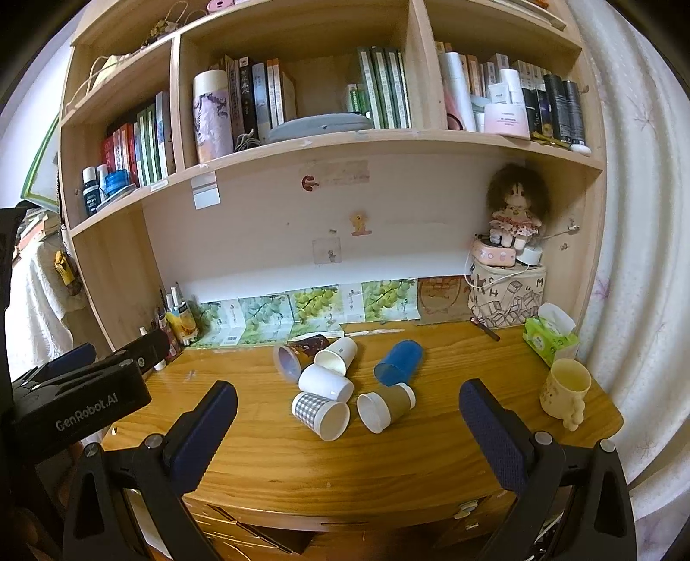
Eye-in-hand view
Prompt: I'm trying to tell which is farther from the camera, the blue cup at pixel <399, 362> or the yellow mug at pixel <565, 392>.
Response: blue cup

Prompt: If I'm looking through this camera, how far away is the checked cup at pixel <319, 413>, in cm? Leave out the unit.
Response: 39

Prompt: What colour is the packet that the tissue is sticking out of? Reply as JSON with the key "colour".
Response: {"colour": "green"}

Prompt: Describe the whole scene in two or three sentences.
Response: A wooden desk with shelves above it holds a loose group of cups lying on their sides, along with a mug, a tissue pack and a doll. The shelves are filled with books, bottles and other small items. Black robot gripper parts show at the lower edges, and a pale curtain hangs on the right.

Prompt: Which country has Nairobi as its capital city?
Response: Kenya

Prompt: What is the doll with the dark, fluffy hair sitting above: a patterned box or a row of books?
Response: The doll is sitting above a patterned box.

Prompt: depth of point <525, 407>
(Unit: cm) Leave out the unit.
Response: 39

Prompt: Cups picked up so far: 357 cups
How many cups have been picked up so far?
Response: So far, 357 cups have been picked up.

